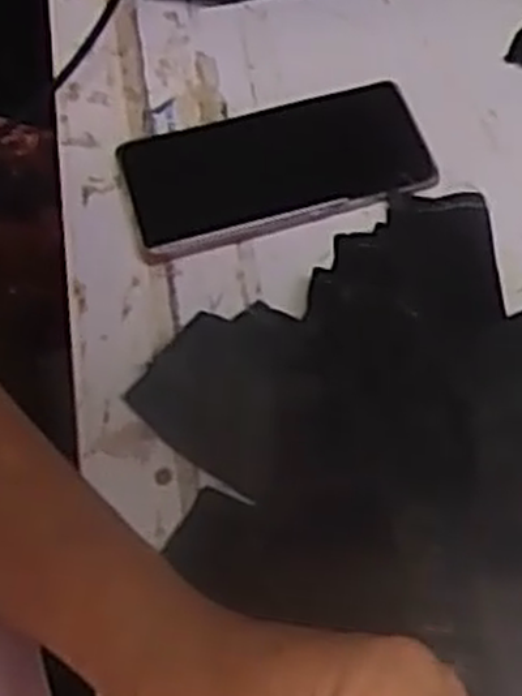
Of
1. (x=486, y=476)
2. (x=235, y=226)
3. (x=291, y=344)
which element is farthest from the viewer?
(x=235, y=226)

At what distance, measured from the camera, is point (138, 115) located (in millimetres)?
588

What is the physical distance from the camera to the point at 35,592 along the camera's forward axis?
0.306 m

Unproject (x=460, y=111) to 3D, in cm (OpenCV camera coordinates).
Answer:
(11.3, -13.5, 57.8)

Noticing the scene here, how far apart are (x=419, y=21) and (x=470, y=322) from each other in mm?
225

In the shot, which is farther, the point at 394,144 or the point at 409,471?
the point at 394,144

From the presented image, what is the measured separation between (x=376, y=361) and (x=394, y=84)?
192 mm

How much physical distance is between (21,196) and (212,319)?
3.442ft

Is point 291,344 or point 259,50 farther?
point 259,50

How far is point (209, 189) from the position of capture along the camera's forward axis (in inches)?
21.65

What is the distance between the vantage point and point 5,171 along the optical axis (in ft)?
4.877

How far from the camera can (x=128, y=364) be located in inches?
20.55

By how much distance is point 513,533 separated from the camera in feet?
1.423

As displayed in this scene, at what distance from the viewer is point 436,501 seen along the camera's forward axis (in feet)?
1.455

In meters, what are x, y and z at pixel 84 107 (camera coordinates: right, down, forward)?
(-0.101, -0.138, 0.592)

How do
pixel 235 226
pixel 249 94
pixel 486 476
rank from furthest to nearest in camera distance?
pixel 249 94, pixel 235 226, pixel 486 476

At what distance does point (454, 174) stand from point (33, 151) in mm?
1040

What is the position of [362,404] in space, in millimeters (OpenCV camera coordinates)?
(45, 25, 460)

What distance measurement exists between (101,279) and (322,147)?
0.457 ft

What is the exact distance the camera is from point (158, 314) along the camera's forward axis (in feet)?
1.749

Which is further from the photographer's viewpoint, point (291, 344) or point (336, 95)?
point (336, 95)

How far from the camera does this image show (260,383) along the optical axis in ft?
1.576

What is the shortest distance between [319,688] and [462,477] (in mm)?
209
